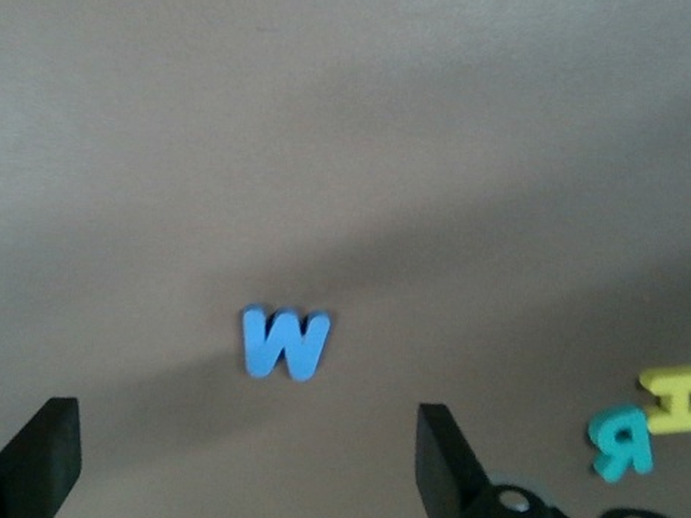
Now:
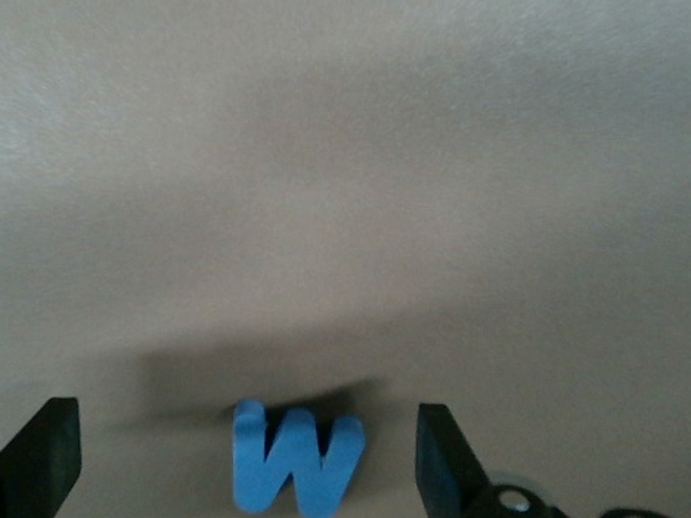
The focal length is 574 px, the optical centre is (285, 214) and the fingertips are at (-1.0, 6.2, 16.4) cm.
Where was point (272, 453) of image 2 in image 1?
[270, 336]
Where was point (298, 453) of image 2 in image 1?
[287, 335]
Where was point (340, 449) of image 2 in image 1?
[315, 331]
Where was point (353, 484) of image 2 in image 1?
[325, 351]
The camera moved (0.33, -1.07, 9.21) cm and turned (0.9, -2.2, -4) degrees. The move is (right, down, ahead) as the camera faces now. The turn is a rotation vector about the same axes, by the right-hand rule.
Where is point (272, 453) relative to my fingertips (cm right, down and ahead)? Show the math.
Match in image 1: (270, 336)
Lens distortion: small
Corrected for the turn = (270, 336) rotated by (-0.9, 2.2, 4) degrees = (283, 345)
Disparity in y = 345 - 453 = -108 px
Pixels from centre = 345 - 214 = 131 px
Depth = (focal length * move down - pixels from centre * move ahead) / disparity = (574 * (-1.07) - 131 * 9.21) / (-108) = (-614.18 - 1206.51) / (-108) = -1820.69 / (-108) = 16.9 cm
Right of the camera = (x - centre x) * depth / focal length = (272 - 285) * 16.9 / 574 = -0.4 cm
Down from the camera = (y - centre y) * depth / focal length = (453 - 214) * 16.9 / 574 = 7.0 cm
From the fingertips = (right, down, depth) - fingertips = (-0.4, 7.0, 16.9) - (-1.0, 6.2, 16.4) = (0.6, 0.8, 0.5) cm
Is that point where the fingertips would close? yes
